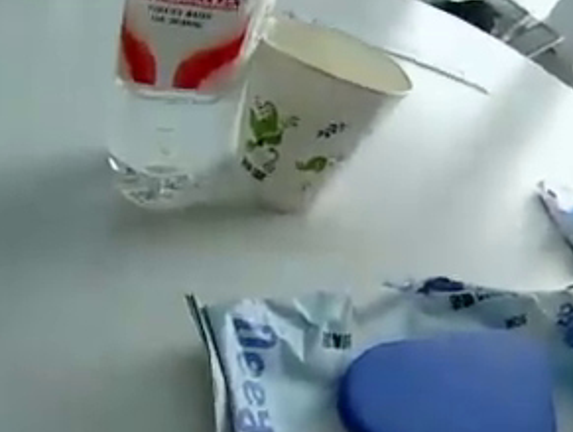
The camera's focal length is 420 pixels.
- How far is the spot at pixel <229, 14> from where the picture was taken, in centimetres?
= 12.9
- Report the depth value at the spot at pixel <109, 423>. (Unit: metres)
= 0.116
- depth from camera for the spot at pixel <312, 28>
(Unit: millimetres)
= 200
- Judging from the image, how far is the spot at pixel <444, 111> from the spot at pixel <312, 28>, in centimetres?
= 25.0
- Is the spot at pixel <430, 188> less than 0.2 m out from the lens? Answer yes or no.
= no
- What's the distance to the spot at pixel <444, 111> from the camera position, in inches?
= 15.8
